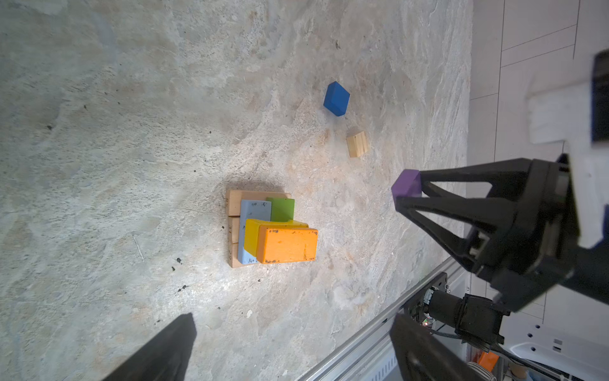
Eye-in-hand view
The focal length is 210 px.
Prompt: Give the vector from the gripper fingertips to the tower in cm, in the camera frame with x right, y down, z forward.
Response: -1.9, -3.2, 8.3

